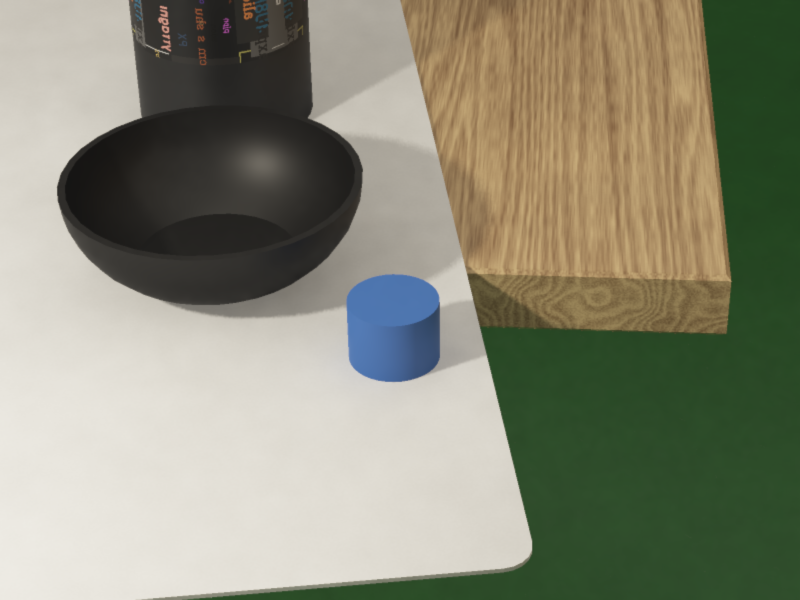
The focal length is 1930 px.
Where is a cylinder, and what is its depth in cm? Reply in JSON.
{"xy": [393, 327], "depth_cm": 66.9}
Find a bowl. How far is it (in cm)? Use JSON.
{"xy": [211, 201], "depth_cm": 77.3}
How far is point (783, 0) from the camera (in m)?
2.837
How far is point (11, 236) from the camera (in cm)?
76.8
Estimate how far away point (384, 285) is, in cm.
69.0
